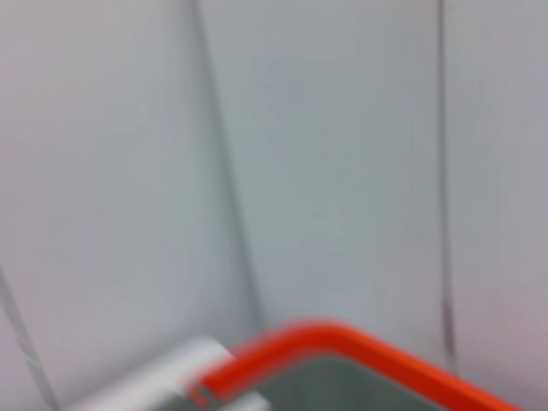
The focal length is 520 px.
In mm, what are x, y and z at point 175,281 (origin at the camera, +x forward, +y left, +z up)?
(636, 127, -89)

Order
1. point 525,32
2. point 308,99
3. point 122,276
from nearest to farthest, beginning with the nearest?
1. point 525,32
2. point 308,99
3. point 122,276

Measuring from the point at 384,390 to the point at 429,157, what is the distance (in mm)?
186

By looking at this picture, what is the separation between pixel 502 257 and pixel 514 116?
10.7 cm

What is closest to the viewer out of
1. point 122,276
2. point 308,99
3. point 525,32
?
point 525,32

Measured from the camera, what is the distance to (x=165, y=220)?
0.61m

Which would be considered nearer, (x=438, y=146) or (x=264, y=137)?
(x=438, y=146)

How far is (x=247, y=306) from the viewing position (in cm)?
70.1

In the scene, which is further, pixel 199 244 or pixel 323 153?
pixel 199 244

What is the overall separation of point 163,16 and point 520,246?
1.338 feet

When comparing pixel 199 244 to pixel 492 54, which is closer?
pixel 492 54

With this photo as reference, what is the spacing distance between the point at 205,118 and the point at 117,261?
0.634 ft

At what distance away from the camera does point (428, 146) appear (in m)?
0.41

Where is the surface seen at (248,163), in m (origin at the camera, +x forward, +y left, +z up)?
(0.599, 0.035, 0.051)

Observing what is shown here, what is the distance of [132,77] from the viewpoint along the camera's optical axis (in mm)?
545

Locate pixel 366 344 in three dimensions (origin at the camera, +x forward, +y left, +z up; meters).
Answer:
(0.418, -0.070, -0.110)

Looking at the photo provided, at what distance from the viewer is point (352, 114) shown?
1.491 ft

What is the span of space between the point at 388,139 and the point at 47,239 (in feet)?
1.19

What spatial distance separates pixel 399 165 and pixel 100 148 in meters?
0.31

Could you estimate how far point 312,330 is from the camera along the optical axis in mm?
449

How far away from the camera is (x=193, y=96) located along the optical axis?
1.950 feet

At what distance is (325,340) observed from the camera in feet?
1.45

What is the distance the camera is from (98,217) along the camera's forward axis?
22.28 inches
